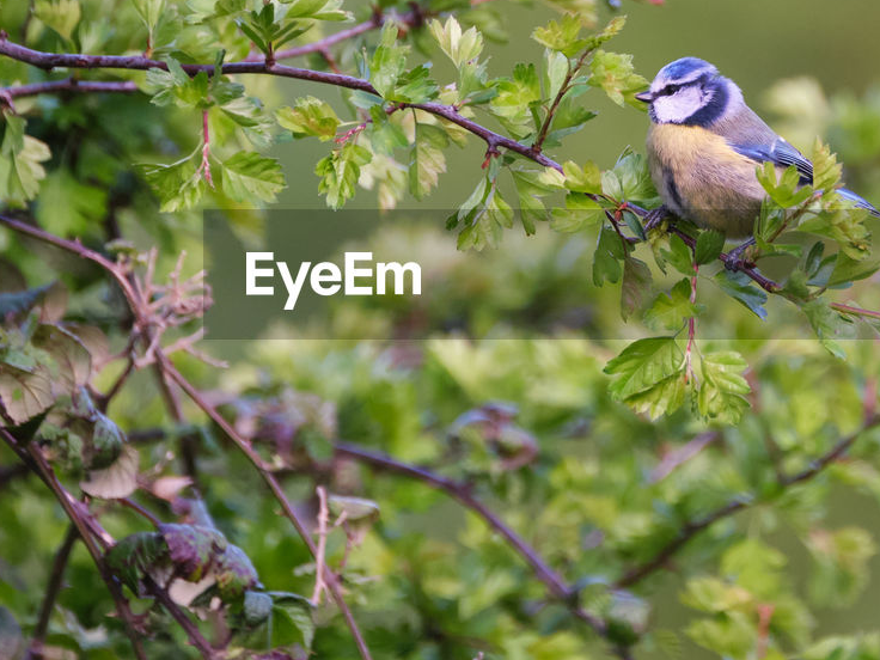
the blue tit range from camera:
0.800 m.
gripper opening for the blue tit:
0.049 m.
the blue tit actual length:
0.103 m.
